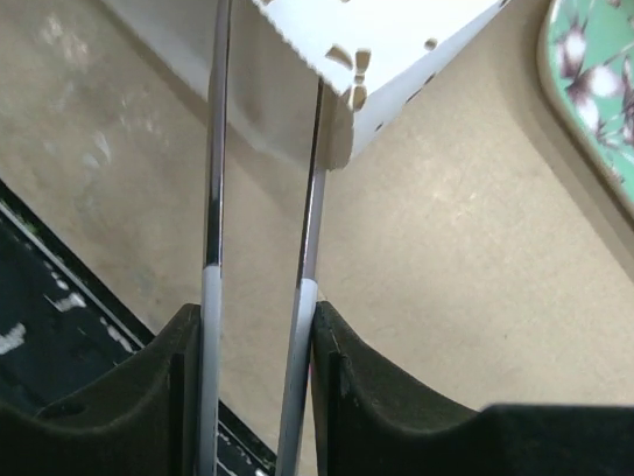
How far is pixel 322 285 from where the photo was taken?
0.724ft

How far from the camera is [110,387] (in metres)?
0.081

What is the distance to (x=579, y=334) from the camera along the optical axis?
10.18 inches

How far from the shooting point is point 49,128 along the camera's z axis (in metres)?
0.187

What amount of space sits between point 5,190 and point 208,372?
11.9cm

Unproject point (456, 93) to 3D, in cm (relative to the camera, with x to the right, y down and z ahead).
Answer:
(6.1, -6.4, 23.5)

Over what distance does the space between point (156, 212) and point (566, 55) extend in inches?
7.78

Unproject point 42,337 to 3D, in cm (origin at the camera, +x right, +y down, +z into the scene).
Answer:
(-10.8, 3.9, 18.5)

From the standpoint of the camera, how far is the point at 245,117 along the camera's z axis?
0.206 meters

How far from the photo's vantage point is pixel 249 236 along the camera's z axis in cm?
21.1

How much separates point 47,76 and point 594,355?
0.280 metres

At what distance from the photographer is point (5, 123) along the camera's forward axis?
18.2 centimetres

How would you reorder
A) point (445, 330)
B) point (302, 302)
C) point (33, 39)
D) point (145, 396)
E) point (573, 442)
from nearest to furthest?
point (573, 442) → point (145, 396) → point (302, 302) → point (33, 39) → point (445, 330)

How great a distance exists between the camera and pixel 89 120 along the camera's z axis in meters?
0.191

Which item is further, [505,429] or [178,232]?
[178,232]

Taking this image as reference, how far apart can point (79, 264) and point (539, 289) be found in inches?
8.21

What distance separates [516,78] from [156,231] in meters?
0.176

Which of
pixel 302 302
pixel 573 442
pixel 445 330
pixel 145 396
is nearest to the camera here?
pixel 573 442

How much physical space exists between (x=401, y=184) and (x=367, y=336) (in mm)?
69

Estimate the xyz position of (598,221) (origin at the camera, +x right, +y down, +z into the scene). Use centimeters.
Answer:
(13.5, -0.8, 25.8)

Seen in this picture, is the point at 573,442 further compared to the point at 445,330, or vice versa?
the point at 445,330

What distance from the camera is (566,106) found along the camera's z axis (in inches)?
9.37
